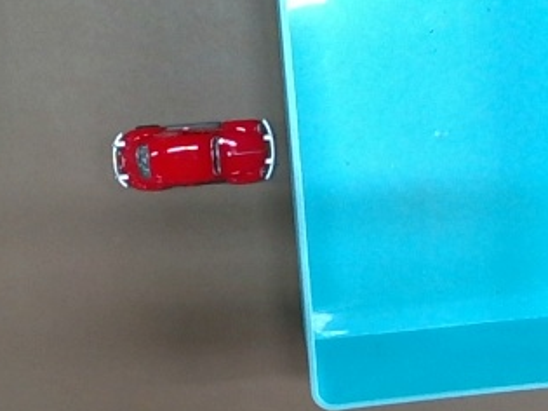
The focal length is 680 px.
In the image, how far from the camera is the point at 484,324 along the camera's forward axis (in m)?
0.543

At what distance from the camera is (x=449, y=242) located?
20.96 inches

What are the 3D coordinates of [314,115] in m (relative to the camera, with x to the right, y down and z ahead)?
(0.028, -0.065, 0.505)

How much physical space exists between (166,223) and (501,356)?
0.261 m

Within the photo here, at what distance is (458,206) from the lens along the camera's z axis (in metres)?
0.528

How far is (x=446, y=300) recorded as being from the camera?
54.1cm

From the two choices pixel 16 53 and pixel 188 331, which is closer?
pixel 16 53

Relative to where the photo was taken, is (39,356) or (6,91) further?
(39,356)

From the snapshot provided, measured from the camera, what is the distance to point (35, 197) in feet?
1.618

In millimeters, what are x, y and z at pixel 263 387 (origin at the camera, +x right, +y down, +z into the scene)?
(-9, 146, 536)

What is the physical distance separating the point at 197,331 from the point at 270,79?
200 mm

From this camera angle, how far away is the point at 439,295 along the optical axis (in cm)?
54.0

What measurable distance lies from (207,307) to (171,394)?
3.12 inches

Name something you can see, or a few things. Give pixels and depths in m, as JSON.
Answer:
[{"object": "toy", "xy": [192, 155], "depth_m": 0.447}]

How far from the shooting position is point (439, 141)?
0.518 metres

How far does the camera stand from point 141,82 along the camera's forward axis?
0.488 meters

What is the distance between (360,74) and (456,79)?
0.069 metres
